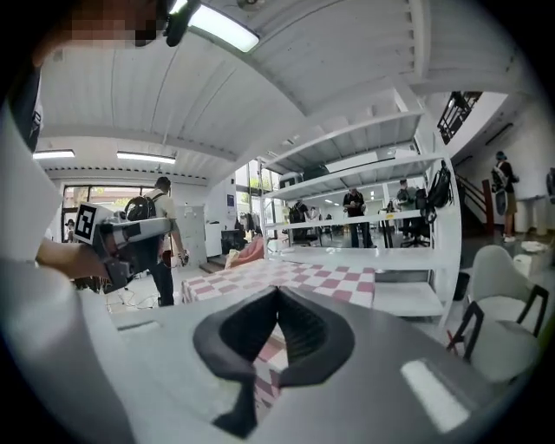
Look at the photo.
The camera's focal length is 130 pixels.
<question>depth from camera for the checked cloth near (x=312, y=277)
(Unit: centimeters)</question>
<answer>Around 56.8 centimeters.</answer>
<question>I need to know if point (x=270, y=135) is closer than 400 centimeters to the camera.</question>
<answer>Yes.</answer>
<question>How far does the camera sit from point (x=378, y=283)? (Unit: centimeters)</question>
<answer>Around 115.3 centimeters.</answer>
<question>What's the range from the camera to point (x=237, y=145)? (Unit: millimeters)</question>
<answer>Around 2408 millimeters.</answer>
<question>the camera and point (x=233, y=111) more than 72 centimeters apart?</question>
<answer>Yes.</answer>
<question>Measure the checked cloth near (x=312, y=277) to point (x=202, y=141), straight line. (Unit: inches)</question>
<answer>Around 113.3 inches.</answer>
